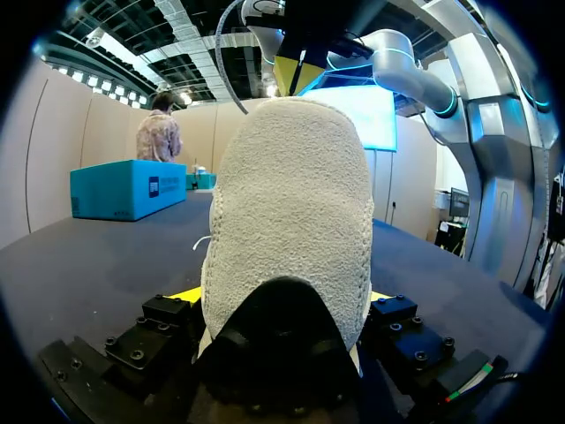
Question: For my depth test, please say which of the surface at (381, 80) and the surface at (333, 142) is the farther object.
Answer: surface at (381, 80)

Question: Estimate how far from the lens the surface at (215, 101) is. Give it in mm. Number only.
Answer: 4211

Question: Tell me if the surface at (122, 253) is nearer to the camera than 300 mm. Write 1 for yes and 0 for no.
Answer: 1

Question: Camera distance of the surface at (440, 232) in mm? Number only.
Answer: 1753

